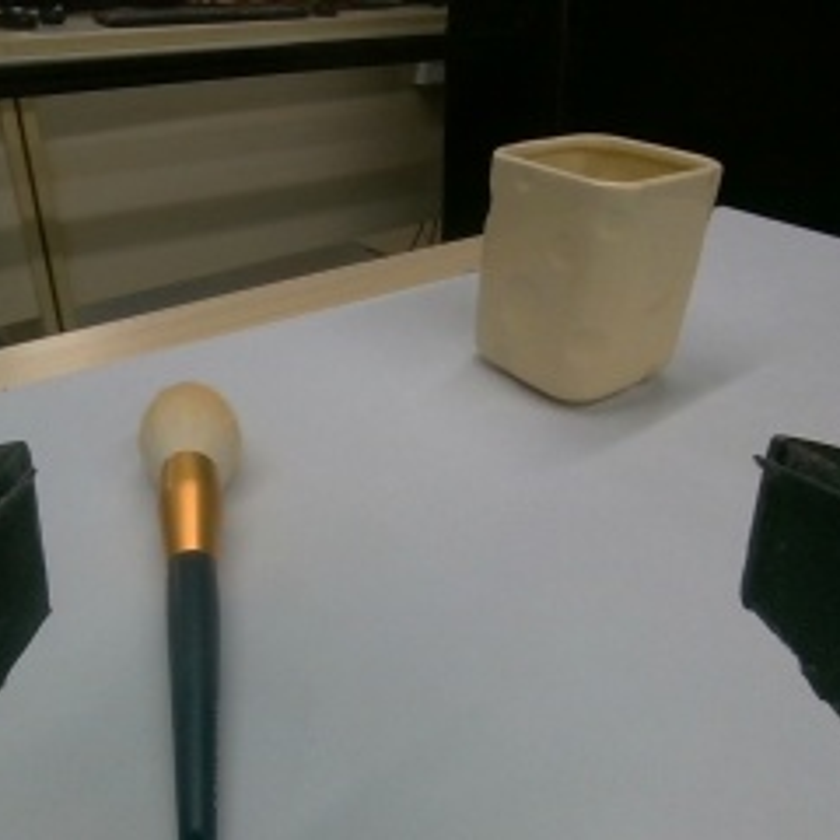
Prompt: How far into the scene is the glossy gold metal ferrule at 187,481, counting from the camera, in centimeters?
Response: 27.6

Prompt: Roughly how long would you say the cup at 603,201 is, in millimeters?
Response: 138

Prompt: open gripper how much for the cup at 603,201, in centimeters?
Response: 9.5

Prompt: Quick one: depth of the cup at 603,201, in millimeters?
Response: 311

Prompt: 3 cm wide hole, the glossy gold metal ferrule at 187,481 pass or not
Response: yep

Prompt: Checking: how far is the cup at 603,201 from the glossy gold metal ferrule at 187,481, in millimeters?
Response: 202

